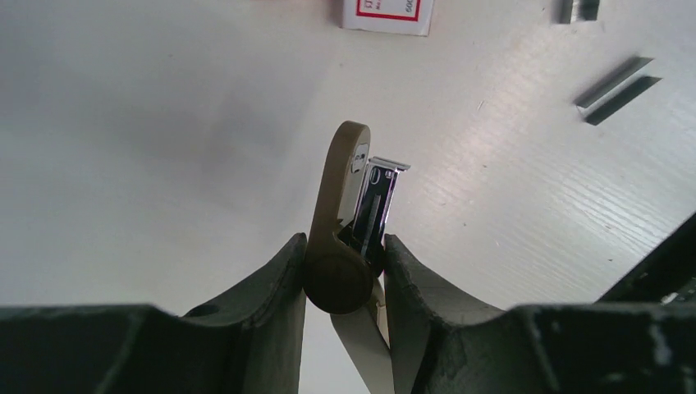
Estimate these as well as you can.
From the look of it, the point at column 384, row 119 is 18 centimeters from the camera.
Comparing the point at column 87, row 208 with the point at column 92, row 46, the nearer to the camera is the point at column 92, row 46.
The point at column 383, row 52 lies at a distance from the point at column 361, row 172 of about 7 centimeters.
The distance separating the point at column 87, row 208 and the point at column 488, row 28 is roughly 23 centimeters.
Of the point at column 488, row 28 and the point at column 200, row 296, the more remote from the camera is the point at column 200, row 296.
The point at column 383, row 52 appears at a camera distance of 17 centimeters.
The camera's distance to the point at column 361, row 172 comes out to 13 centimeters.
